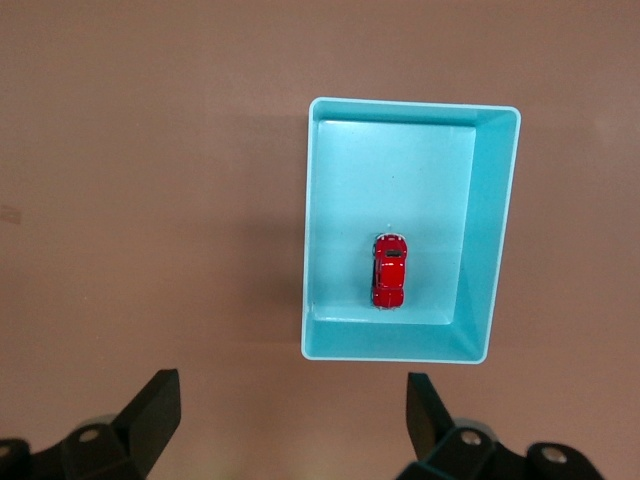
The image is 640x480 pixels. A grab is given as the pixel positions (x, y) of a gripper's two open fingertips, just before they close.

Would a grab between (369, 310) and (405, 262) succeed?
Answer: No

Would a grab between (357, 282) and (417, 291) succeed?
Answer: Yes

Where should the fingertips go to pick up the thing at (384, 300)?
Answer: [[367, 270], [407, 272]]

